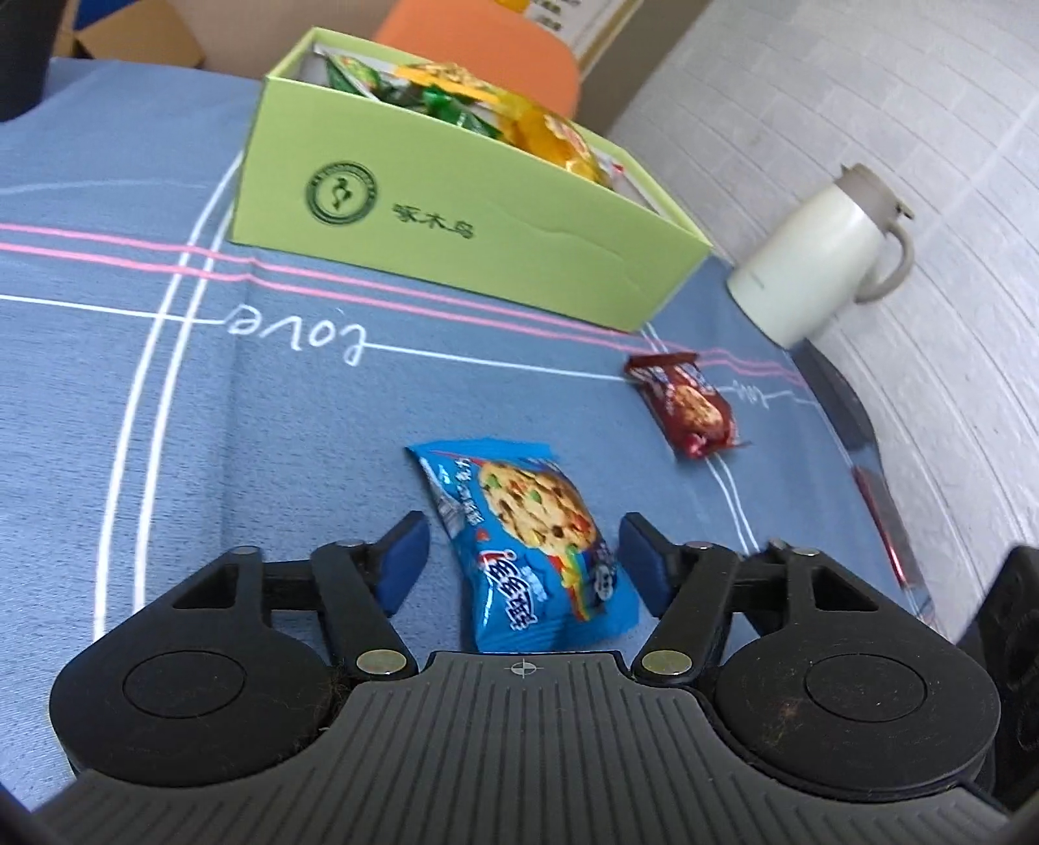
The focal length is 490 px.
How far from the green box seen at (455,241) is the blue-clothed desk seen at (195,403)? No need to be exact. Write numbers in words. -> six inches
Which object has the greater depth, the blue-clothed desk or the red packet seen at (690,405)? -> the red packet
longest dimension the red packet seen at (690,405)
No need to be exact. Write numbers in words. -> three inches
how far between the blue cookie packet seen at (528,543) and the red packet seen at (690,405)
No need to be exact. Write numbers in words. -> seven inches
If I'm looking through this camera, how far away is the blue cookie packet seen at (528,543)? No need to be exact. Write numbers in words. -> six inches
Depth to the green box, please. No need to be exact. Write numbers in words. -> ten inches
